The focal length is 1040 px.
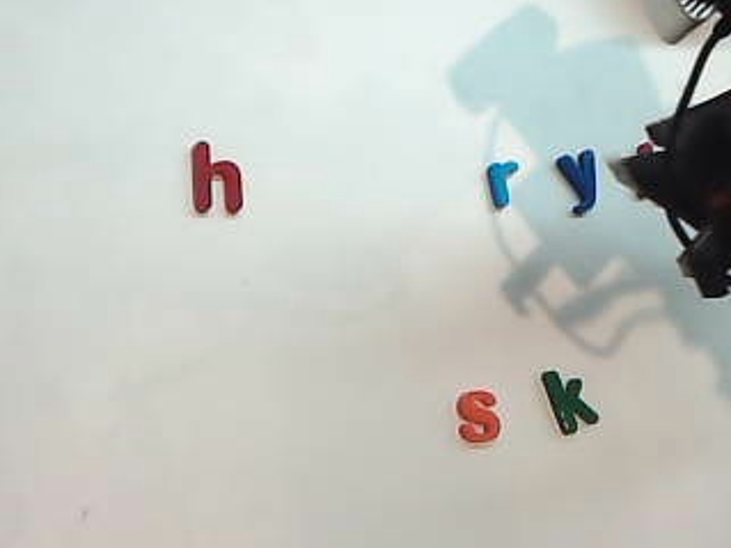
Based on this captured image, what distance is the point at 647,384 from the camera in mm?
532

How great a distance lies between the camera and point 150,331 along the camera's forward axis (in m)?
0.44

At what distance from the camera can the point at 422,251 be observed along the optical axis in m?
0.50

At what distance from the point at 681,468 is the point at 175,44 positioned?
323mm

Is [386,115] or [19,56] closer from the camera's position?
[19,56]

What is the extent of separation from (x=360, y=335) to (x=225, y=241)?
0.243 feet

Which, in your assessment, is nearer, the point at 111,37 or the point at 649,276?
the point at 111,37

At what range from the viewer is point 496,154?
1.737ft

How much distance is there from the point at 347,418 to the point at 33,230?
0.15m

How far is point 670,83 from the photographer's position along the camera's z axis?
1.929ft

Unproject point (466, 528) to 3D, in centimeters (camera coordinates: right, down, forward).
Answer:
(4.6, 11.3, 47.5)

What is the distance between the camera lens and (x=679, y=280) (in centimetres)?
55.6

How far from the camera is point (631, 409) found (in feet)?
1.72

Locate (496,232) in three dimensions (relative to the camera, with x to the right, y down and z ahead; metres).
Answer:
(0.065, -0.021, 0.518)

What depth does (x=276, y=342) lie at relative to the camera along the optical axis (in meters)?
0.46

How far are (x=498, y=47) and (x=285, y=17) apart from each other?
119 mm

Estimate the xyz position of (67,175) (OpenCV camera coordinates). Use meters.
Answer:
(-0.123, -0.042, 0.445)

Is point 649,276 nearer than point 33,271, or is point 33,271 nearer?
point 33,271

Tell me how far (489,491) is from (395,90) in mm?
198

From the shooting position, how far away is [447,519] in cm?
47.2

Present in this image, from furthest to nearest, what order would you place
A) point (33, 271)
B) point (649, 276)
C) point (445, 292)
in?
point (649, 276), point (445, 292), point (33, 271)

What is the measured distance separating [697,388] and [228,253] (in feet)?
0.84

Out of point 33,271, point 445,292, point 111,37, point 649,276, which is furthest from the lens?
point 649,276
